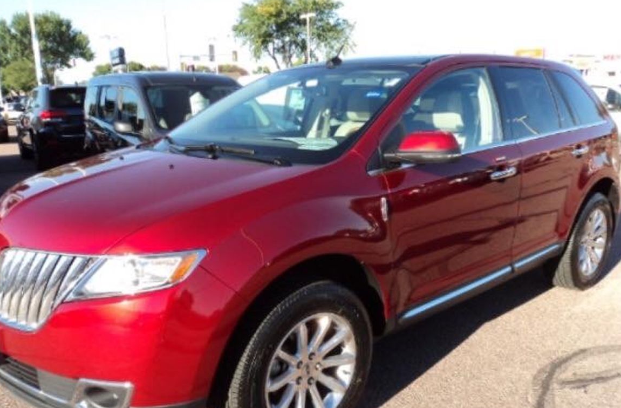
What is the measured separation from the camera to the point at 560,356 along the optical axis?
11.9ft

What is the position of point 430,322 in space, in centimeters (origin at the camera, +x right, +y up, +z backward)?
(82, -81, -410)

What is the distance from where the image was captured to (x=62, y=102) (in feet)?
36.9

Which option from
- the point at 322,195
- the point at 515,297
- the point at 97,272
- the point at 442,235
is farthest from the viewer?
the point at 515,297

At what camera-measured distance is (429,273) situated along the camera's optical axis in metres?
3.13

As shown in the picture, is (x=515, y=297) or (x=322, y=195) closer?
(x=322, y=195)

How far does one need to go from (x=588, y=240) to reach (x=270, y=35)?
47.5m

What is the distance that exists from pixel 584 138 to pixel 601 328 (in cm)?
136

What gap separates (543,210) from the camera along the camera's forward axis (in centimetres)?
397

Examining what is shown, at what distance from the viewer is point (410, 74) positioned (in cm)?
333

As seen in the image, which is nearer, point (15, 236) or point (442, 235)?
point (15, 236)

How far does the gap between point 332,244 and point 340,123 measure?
0.93 meters

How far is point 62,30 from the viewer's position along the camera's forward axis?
229 ft

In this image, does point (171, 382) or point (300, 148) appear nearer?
point (171, 382)

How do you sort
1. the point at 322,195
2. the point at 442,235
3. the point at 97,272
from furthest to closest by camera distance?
1. the point at 442,235
2. the point at 322,195
3. the point at 97,272

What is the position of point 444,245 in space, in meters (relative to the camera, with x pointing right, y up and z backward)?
(0.71, -0.22, -3.17)

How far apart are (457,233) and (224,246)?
150 centimetres

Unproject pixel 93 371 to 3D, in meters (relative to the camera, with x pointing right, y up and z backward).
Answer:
(-0.78, -0.61, -2.15)

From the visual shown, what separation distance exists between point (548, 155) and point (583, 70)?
86.7 feet

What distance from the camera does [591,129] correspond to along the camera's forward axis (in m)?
4.56

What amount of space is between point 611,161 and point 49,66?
74685 millimetres

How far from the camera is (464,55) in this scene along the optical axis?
371cm

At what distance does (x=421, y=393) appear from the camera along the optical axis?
3167 mm
